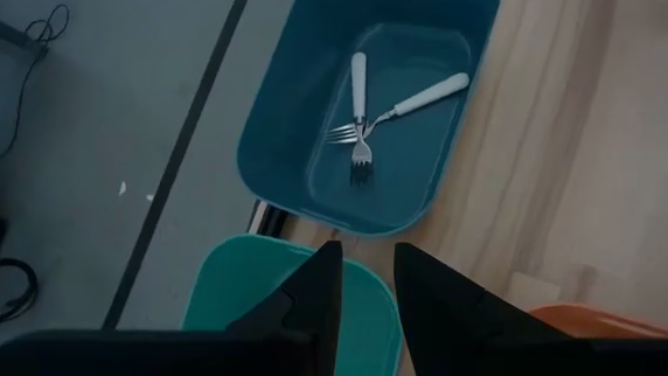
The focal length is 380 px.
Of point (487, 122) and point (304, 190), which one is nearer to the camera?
point (487, 122)

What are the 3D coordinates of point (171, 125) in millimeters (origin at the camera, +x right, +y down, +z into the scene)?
(-731, -280, 1711)

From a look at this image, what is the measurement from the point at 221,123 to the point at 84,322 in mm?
1033

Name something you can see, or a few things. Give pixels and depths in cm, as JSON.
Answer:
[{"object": "teal bin", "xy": [362, 293], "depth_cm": 39.4}]

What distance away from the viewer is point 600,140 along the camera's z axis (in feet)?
1.172

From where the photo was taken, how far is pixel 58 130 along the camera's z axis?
6.466 feet

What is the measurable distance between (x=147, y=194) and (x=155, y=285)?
15.77 inches

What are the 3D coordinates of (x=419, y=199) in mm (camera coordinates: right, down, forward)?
(91, 12, 400)

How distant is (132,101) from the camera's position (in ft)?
6.046

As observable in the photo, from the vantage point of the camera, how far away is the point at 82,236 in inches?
67.96

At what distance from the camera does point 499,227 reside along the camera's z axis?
37.0 centimetres

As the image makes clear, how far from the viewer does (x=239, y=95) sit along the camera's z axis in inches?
63.32

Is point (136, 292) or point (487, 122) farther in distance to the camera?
point (136, 292)

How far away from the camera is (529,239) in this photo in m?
0.358

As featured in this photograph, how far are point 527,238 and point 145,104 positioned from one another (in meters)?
1.856

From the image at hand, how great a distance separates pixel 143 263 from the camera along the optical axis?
1573 mm

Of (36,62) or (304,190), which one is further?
(36,62)

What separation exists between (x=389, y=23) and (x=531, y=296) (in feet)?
1.110
